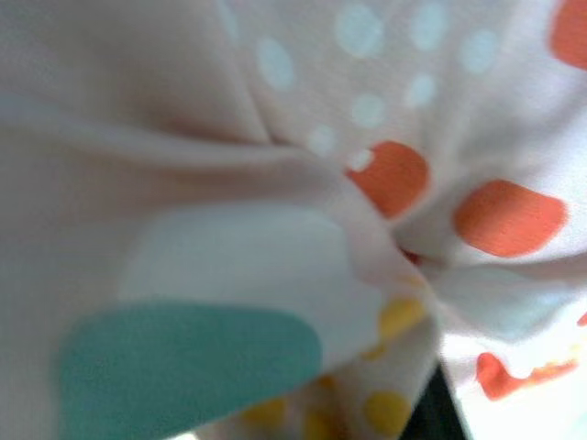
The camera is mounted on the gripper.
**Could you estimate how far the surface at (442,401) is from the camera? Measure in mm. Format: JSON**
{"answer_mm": 61}

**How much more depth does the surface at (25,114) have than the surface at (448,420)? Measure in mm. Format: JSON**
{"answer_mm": 46}

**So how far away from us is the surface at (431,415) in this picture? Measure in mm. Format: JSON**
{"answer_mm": 61}

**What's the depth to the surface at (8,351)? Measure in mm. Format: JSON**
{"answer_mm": 114}

